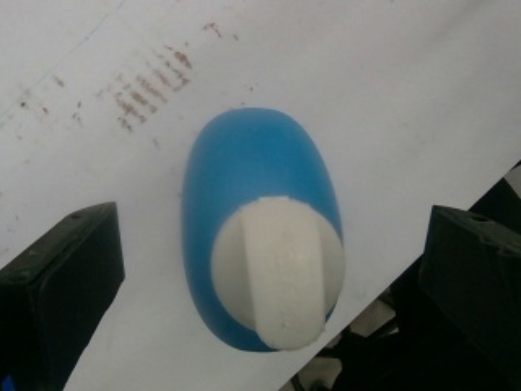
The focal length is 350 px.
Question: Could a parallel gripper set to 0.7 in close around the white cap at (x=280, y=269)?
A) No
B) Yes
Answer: A

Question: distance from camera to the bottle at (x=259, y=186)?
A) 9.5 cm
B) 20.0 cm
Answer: A

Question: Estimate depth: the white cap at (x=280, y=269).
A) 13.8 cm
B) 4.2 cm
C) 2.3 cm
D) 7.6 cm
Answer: D

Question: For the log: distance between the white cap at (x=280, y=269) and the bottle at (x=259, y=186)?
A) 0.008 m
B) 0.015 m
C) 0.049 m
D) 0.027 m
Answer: D

